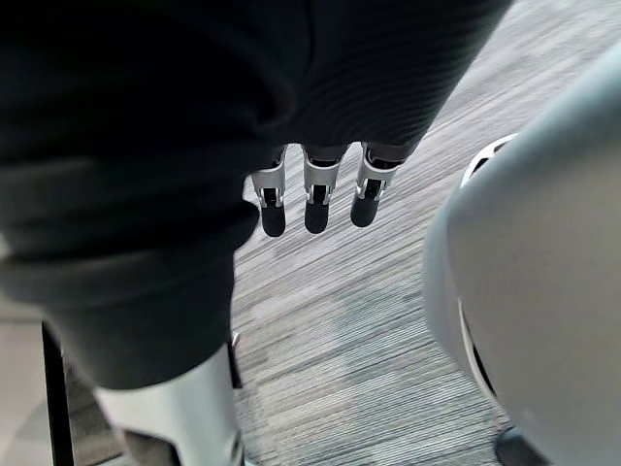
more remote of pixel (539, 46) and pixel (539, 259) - pixel (539, 46)
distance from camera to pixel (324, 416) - 59 cm
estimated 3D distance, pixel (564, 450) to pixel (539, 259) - 12 cm
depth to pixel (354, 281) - 61 cm
